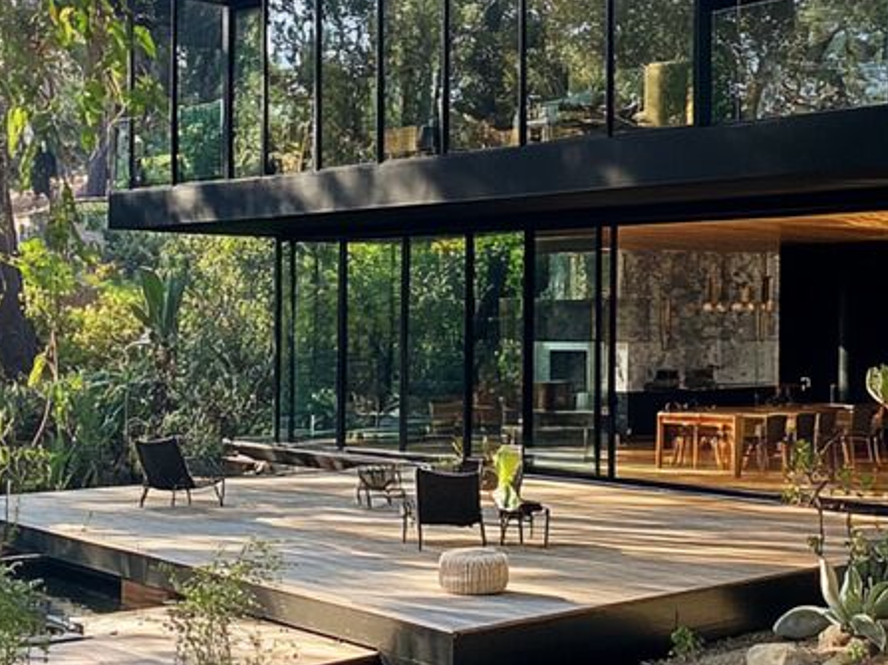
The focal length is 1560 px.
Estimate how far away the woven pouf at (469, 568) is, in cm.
935.9
